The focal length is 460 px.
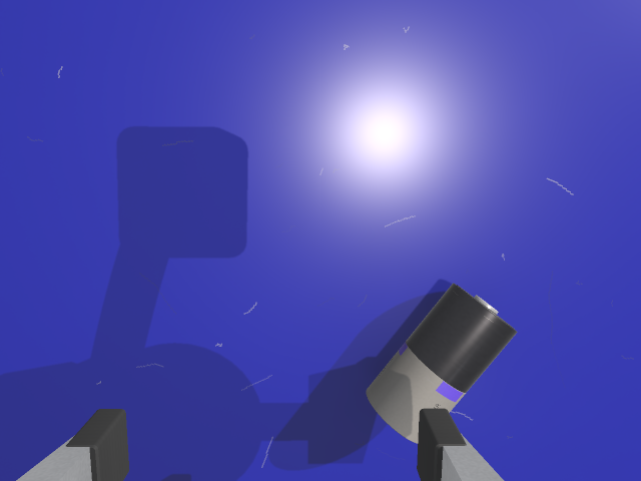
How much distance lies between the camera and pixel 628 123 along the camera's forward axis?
162 millimetres

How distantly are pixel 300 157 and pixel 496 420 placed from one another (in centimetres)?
12.6

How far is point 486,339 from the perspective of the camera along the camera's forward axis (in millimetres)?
146

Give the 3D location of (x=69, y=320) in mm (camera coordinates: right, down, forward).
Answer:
(-91, 29, 167)

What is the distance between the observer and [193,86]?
0.155 meters

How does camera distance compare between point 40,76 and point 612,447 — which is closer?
point 40,76

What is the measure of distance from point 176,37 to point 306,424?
0.479ft

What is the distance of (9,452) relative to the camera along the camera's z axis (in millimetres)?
175

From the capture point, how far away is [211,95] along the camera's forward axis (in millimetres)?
155

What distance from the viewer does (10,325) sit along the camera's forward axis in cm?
16.6

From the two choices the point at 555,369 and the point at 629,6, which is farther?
the point at 555,369

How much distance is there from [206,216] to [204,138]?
0.027 meters

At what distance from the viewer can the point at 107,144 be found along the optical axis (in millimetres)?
157

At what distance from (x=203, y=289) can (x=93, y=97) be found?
0.075 meters

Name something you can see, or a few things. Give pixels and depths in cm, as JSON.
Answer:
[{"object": "battery", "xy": [439, 361], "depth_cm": 14.8}]

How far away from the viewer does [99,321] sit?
167mm

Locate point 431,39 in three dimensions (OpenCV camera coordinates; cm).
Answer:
(3.7, -6.8, 15.5)
